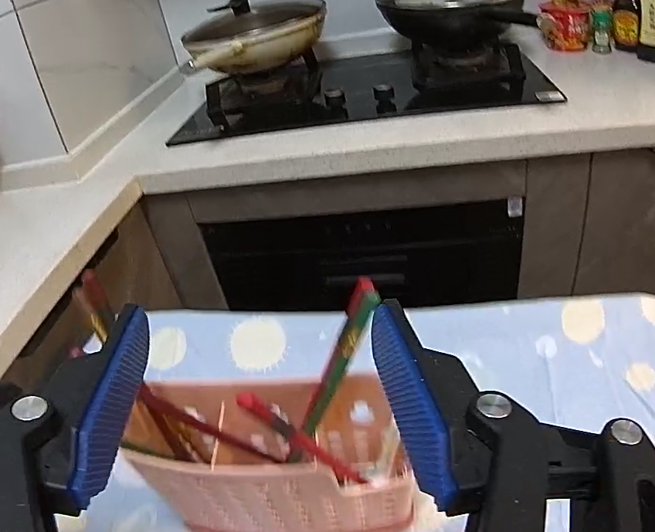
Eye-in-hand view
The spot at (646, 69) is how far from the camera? The spot at (646, 69) sits about 0.801 metres away.
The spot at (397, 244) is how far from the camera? The spot at (397, 244) sits about 0.846 metres away.
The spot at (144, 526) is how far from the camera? The spot at (144, 526) sits about 0.350 metres away.
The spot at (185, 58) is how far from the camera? The spot at (185, 58) sits about 1.233 metres away.
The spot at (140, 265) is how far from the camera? The spot at (140, 265) sits about 0.837 metres away.
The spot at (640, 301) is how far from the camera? The spot at (640, 301) sits about 0.447 metres away.
